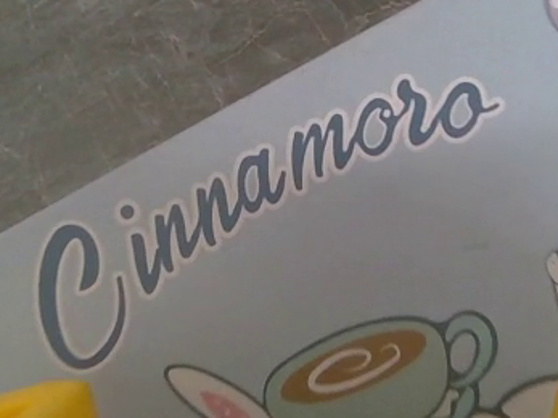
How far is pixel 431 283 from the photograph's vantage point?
10.1cm

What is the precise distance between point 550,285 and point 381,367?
0.098ft

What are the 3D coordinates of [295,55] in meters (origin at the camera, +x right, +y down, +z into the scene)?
(0.005, -0.044, 0.179)

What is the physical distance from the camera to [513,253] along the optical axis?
99mm

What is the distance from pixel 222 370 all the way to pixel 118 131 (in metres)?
0.10

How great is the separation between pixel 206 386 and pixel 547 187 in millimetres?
64

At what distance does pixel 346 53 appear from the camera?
0.10m

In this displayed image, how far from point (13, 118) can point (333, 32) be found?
9.6 centimetres

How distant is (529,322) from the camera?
99mm

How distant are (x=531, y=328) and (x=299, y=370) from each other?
37mm

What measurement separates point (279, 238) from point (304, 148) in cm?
1.5

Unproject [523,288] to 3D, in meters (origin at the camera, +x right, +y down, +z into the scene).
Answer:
(0.039, 0.013, 0.099)

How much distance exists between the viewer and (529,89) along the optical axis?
99 millimetres

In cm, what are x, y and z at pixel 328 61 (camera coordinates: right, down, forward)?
(0.8, -2.4, 10.3)

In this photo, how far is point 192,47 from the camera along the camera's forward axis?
0.597ft

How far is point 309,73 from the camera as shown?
0.338 ft

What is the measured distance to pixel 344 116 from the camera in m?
0.10

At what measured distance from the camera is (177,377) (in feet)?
0.34
